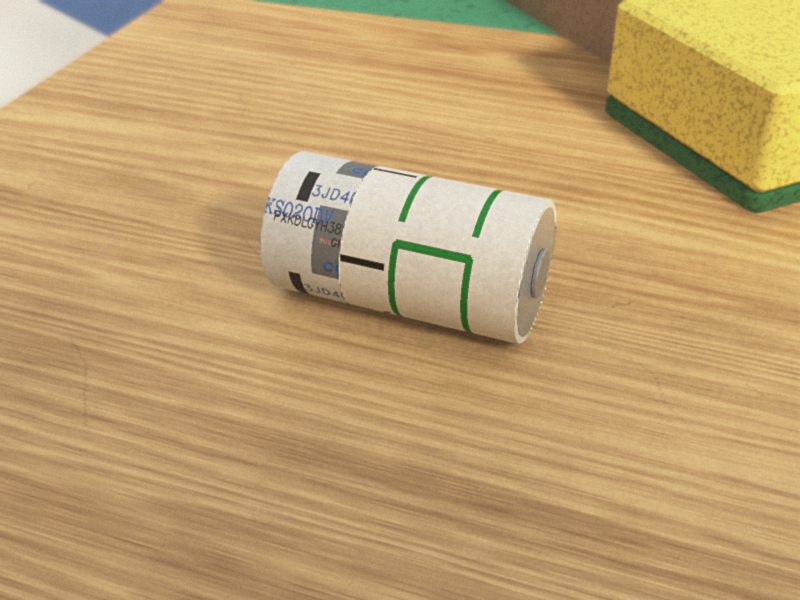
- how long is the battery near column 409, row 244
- about 6.5 cm
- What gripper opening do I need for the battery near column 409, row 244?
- about 3.2 cm
